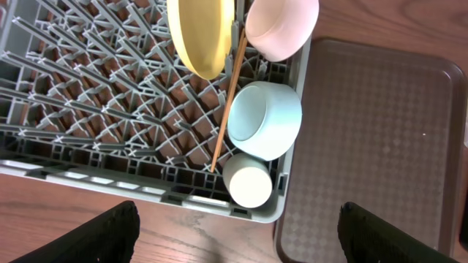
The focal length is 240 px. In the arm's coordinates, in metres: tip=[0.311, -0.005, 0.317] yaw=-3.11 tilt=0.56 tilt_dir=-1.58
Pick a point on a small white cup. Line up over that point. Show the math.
Small white cup: at (248, 185)
Spot straight below the gripper: (230, 174)
Gap right in the picture ≈ 0.025 m
Gap up in the picture ≈ -0.013 m
Picture right, in the arm's axes = (cos(yaw), sin(yaw)) = (cos(-3.11), sin(-3.11)) = (-1.000, -0.032)
Picture up, in the arm's axes = (-sin(yaw), cos(yaw)) = (0.032, -1.000)
Move = gap right × picture right + gap up × picture up = 0.025 × (-1.000, -0.032) + (-0.013) × (0.032, -1.000) = (-0.025, 0.012) m
Target = tip + move = (0.311, -0.005) + (-0.025, 0.012) = (0.286, 0.007) m
Length of the move = √((-0.025)² + 0.012²) = 0.028 m
Lined up to begin with (within 0.02 m)? 0.028 ≥ 0.02, so no
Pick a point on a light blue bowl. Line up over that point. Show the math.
Light blue bowl: at (265, 120)
Spot straight below the gripper: (230, 174)
Gap right in the picture ≈ 0.042 m
Gap up in the picture ≈ 0.071 m
Picture right, in the arm's axes = (cos(yaw), sin(yaw)) = (cos(-3.11), sin(-3.11)) = (-1.000, -0.032)
Picture up, in the arm's axes = (-sin(yaw), cos(yaw)) = (0.032, -1.000)
Move = gap right × picture right + gap up × picture up = 0.042 × (-1.000, -0.032) + 0.071 × (0.032, -1.000) = (-0.040, -0.072) m
Target = tip + move = (0.311, -0.005) + (-0.040, -0.072) = (0.271, -0.077) m
Length of the move = √((-0.040)² + (-0.072)²) = 0.082 m
Lined up to begin with (within 0.02 m)? 0.082 ≥ 0.02, so no
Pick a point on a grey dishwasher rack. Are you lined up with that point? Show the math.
Grey dishwasher rack: at (87, 109)
Spot straight below the gripper: (230, 174)
Gap right in the picture ≈ -0.249 m
Gap up in the picture ≈ 0.102 m
Picture right, in the arm's axes = (cos(yaw), sin(yaw)) = (cos(-3.11), sin(-3.11)) = (-1.000, -0.032)
Picture up, in the arm's axes = (-sin(yaw), cos(yaw)) = (0.032, -1.000)
Move = gap right × picture right + gap up × picture up = -0.249 × (-1.000, -0.032) + 0.102 × (0.032, -1.000) = (0.252, -0.094) m
Target = tip + move = (0.311, -0.005) + (0.252, -0.094) = (0.563, -0.099) m
Length of the move = √(0.252² + (-0.094)²) = 0.269 m
Lined up (within 0.02 m)? 0.269 ≥ 0.02, so no
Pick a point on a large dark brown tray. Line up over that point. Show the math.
Large dark brown tray: at (373, 146)
Spot straight below the gripper: (230, 174)
Gap right in the picture ≈ 0.256 m
Gap up in the picture ≈ 0.046 m
Picture right, in the arm's axes = (cos(yaw), sin(yaw)) = (cos(-3.11), sin(-3.11)) = (-1.000, -0.032)
Picture up, in the arm's axes = (-sin(yaw), cos(yaw)) = (0.032, -1.000)
Move = gap right × picture right + gap up × picture up = 0.256 × (-1.000, -0.032) + 0.046 × (0.032, -1.000) = (-0.255, -0.054) m
Target = tip + move = (0.311, -0.005) + (-0.255, -0.054) = (0.056, -0.059) m
Length of the move = √((-0.255)² + (-0.054)²) = 0.261 m
Lined up to begin with (within 0.02 m)? 0.261 ≥ 0.02, so no
